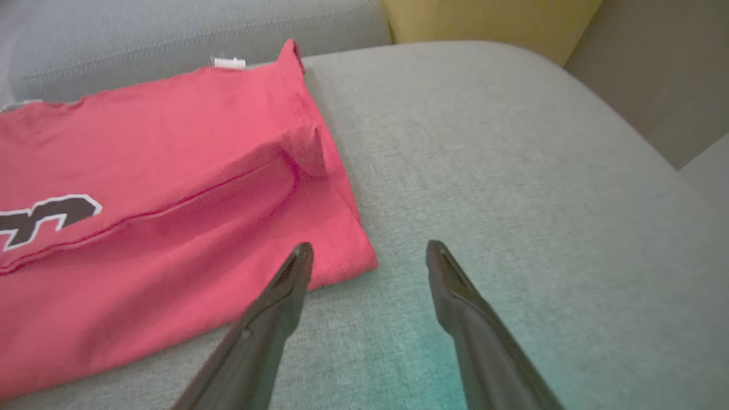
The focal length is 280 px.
Input: Does the point at column 618, row 76 lie beyond 31 in of the camera? (yes/no)
Output: No.
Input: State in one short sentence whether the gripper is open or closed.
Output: The gripper is open.
Input: Say how far the garment seen at column 142, row 171 is from the point at column 213, row 42. I need it in inches.
Output: 11.8
Input: Next: the garment seen at column 142, row 171 or the point at column 213, row 42, which is closer to the camera?
Output: garment seen at column 142, row 171
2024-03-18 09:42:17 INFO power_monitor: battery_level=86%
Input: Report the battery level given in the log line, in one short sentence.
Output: The battery level is 86%.
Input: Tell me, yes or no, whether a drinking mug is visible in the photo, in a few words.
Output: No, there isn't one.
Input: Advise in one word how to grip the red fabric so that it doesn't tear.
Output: Gently
